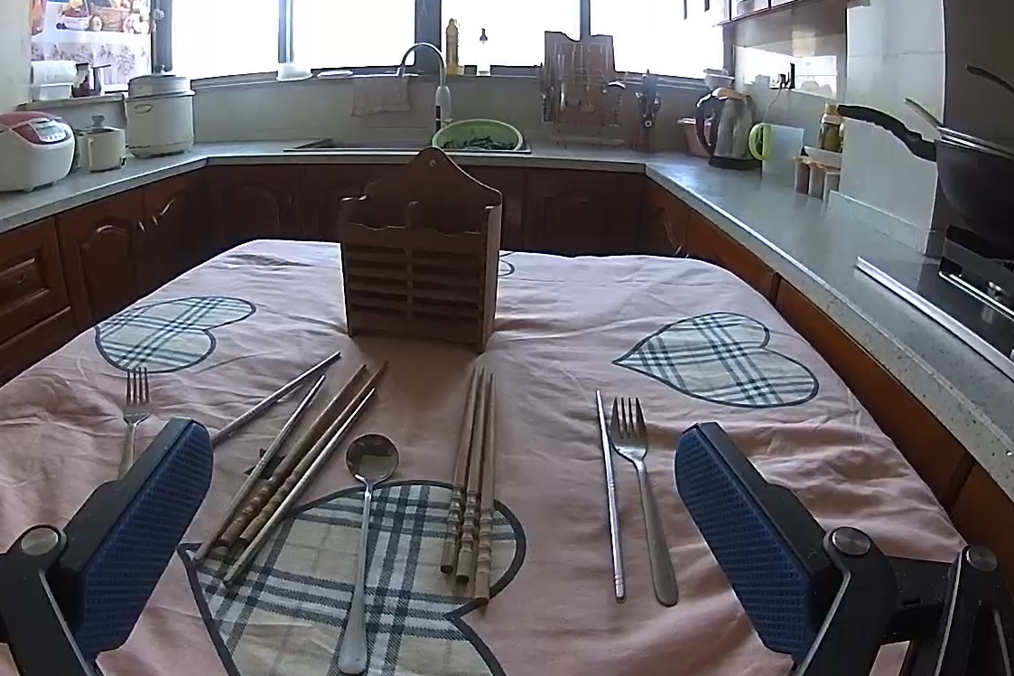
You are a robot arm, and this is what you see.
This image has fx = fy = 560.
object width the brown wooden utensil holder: 5.7 inches
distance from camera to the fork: 12.0 inches
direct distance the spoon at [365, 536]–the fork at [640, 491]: 6.6 inches
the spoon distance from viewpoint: 10.8 inches
